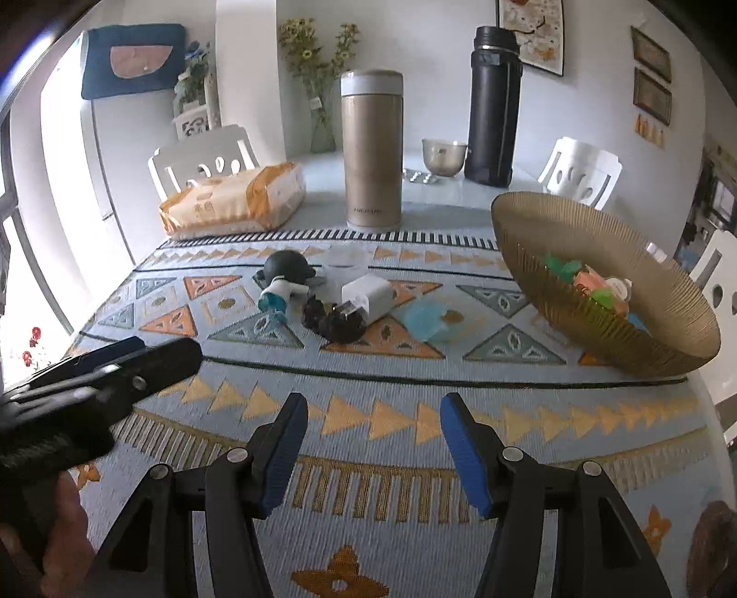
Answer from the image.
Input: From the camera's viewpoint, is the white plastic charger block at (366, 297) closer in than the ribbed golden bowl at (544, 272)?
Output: no
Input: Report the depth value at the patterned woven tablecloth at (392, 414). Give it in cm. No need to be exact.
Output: I'd estimate 16 centimetres.
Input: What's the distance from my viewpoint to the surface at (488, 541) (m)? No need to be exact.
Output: 0.10 metres, roughly.
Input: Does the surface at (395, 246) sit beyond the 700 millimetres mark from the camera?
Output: no
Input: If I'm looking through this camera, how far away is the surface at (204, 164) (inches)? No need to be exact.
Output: I'd estimate 23 inches.
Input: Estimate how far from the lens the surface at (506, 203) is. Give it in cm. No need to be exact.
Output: 25 centimetres or so.
